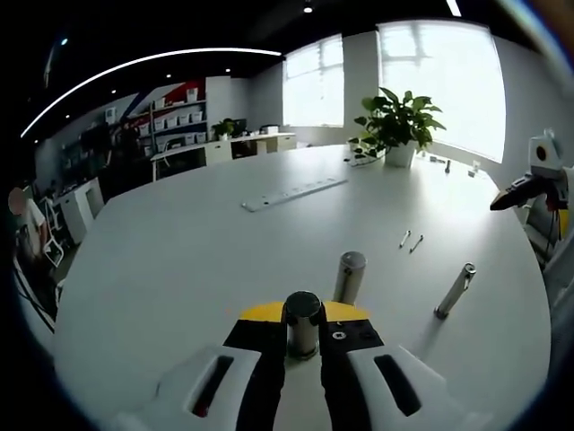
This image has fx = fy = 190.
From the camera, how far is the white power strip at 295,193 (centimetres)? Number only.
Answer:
42.8
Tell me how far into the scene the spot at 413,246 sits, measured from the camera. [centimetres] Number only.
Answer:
24.2
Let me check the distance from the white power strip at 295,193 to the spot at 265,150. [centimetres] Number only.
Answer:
318.9
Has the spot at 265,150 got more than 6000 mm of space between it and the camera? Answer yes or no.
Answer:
No
